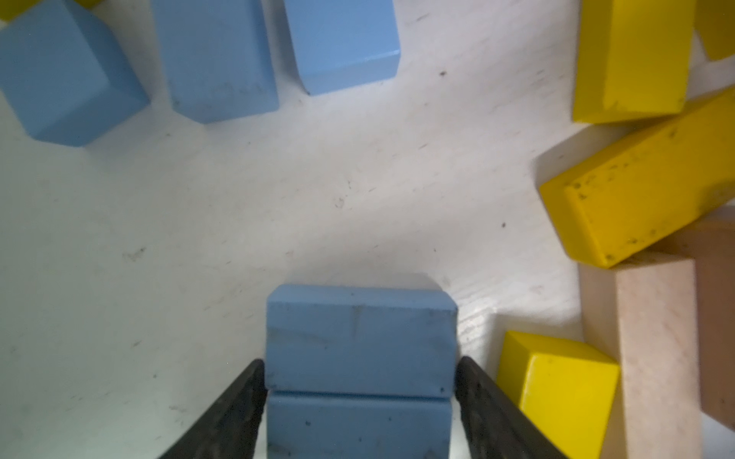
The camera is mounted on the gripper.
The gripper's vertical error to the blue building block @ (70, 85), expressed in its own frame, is 8.8 cm up.
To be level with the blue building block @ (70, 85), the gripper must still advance 2.2 cm.
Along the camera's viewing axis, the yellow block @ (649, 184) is 7.7 cm out.
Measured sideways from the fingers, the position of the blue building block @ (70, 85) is 8.5 cm to the left.
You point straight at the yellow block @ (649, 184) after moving 8.6 cm to the right and 6.4 cm up.
